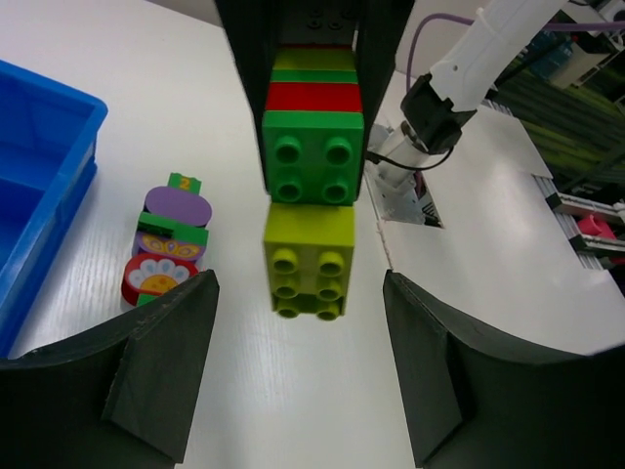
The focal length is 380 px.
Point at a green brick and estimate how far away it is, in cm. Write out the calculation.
Position in the image: (313, 149)
Edge pixels: (266, 158), (360, 158)
Apparent span = 360 − 266 = 94 px
Physical span ≈ 3.1 cm
Depth = focal length × physical span ÷ apparent span = 380 × 3.1 ÷ 94 = 12.5 cm
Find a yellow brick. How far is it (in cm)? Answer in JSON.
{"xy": [309, 238], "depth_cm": 13.1}
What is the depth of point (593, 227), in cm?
85.8
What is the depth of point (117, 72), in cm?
46.2
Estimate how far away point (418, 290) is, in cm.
12.1
